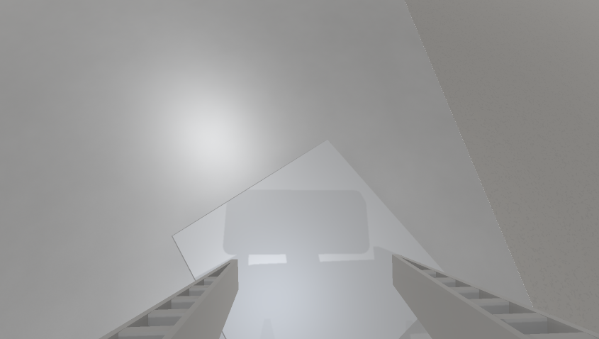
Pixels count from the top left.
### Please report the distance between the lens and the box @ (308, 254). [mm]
That's 171 millimetres.

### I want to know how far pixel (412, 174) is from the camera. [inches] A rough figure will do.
Somewhere near 10 inches.

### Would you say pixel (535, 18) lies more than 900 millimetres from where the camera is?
Yes

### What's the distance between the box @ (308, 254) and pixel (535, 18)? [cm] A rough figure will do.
~287 centimetres

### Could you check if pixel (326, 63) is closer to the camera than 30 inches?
Yes

